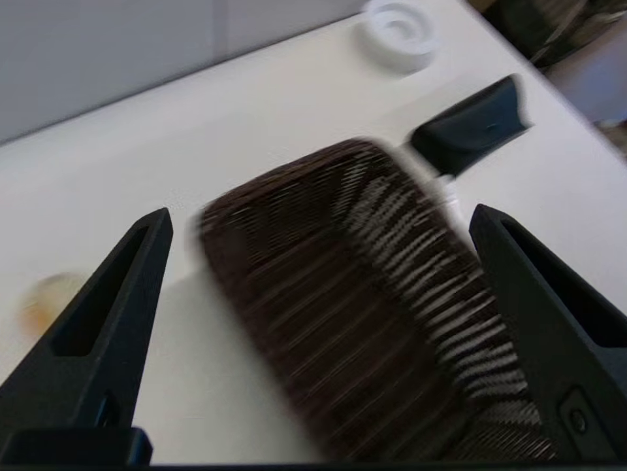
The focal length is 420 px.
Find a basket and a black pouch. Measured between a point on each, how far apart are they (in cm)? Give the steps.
Basket: pixel (348, 272), depth ≈ 42.0 cm
Black pouch: pixel (479, 125), depth ≈ 49.8 cm
Difference in the image plane ≈ 23.6 cm
Depth difference = 49.8 − 42.0 = 7.8 cm
Distance = √(difference in the image plane² + depth difference²) = √(23.6² + 7.8²) = 24.9 cm
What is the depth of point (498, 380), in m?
0.356
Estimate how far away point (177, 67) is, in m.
0.490
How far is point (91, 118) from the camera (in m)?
0.461
